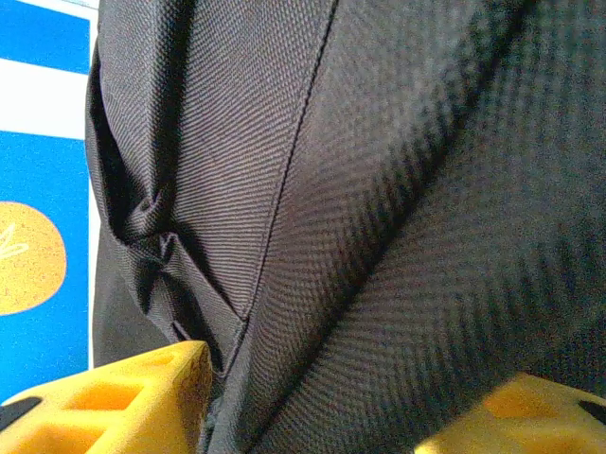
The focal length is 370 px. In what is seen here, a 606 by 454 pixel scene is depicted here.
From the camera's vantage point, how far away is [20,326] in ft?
1.734

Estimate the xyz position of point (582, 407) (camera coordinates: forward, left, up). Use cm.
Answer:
(6.1, -4.7, -3.0)

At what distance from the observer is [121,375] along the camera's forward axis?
7.2 centimetres

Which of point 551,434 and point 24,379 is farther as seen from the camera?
point 24,379

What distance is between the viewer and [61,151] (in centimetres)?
57.6

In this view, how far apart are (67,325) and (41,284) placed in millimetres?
74

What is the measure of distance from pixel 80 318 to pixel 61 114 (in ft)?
1.053

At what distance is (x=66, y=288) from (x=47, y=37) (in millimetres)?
398

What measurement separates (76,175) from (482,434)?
0.661m

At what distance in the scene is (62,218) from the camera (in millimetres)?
569

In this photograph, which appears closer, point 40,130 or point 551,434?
point 551,434

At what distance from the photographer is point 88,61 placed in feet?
1.998

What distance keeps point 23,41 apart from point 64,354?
48.2 centimetres

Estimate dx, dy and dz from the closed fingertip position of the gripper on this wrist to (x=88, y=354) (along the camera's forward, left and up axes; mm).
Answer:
(476, 330, -166)

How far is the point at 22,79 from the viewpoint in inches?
21.97

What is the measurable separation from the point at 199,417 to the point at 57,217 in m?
0.597

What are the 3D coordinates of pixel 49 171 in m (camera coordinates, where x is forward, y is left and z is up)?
(0.565, 0.385, 0.083)

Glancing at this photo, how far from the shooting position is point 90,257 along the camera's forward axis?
1.915 ft

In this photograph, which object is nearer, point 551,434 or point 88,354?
point 551,434

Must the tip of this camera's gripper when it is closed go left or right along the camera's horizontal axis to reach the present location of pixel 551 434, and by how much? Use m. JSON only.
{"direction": "right", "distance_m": 0.038}

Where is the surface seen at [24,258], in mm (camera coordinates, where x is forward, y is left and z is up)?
(538, 404, -49)

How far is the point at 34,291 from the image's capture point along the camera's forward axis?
1.775ft

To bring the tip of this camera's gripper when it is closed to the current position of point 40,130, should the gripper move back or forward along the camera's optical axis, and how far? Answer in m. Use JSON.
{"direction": "forward", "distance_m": 0.471}

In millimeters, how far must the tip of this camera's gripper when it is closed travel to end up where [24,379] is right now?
614

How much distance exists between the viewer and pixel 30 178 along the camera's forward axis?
1.811 ft
